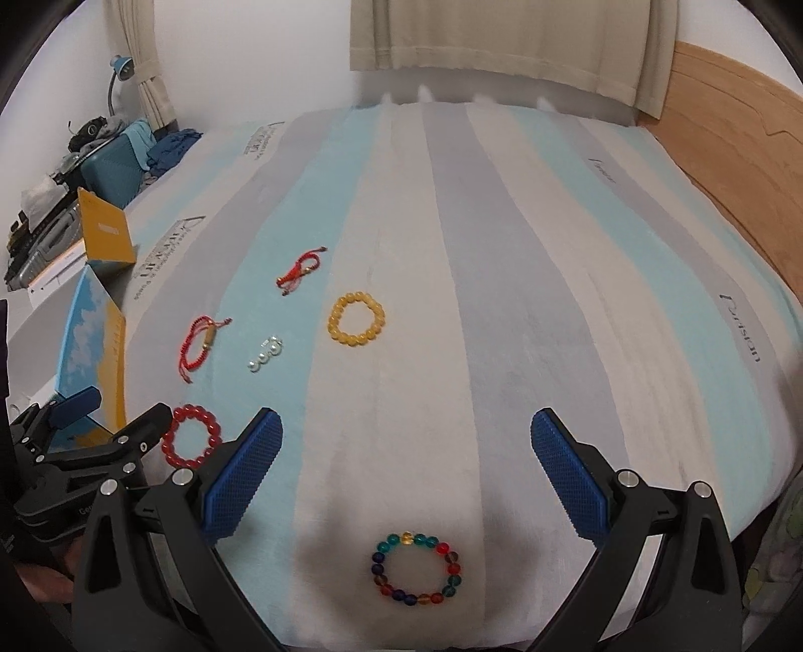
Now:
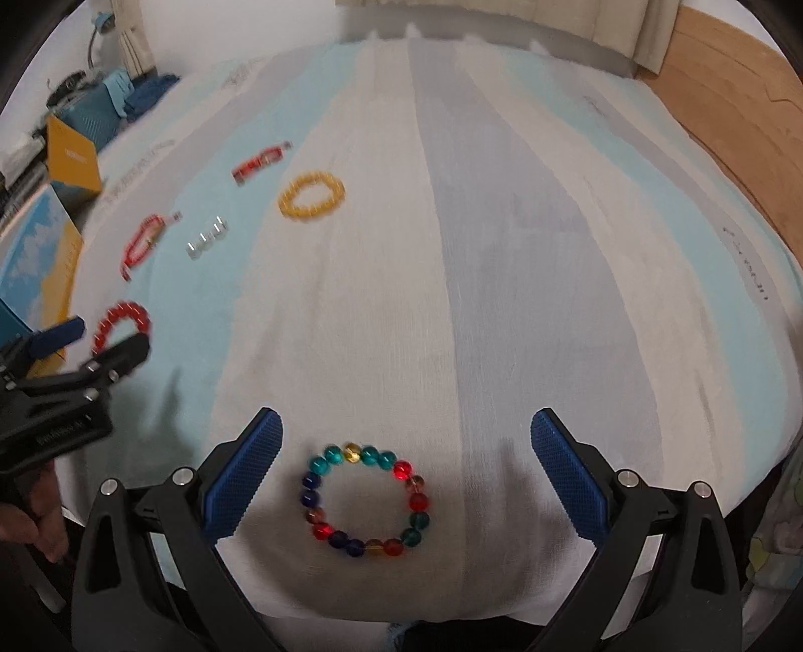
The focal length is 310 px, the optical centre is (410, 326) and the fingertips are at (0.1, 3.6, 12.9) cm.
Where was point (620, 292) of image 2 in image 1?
[614, 397]
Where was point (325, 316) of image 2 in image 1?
[382, 438]
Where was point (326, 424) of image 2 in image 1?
[388, 519]
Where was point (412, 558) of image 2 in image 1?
[449, 604]
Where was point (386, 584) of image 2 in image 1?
[430, 622]
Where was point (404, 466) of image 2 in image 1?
[444, 546]
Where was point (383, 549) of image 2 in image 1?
[429, 599]
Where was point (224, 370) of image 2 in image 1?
[303, 478]
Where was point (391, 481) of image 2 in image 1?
[435, 555]
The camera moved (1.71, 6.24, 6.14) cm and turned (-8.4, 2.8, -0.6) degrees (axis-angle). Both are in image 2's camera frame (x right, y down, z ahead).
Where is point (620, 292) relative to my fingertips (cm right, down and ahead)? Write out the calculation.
In image 1: (614, 397)
Lens distortion: too large to triangulate
Depth by eye ≈ 21.3 cm
Right of the camera ≈ 17.4 cm
Down from the camera ≈ -2.9 cm
Offset = (right, down, depth) - fingertips = (17.4, -2.9, 21.3) - (0.1, 3.6, 12.9) = (17.3, -6.5, 8.4) cm
Between the fingers? no
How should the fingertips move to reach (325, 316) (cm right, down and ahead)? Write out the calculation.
In image 1: (382, 438)
Lens distortion: too large to triangulate
Depth by eye ≈ 19.1 cm
Right of the camera ≈ -5.4 cm
Down from the camera ≈ -0.6 cm
Offset = (right, down, depth) - fingertips = (-5.4, -0.6, 19.1) - (0.1, 3.6, 12.9) = (-5.5, -4.2, 6.2) cm
Between the fingers? no
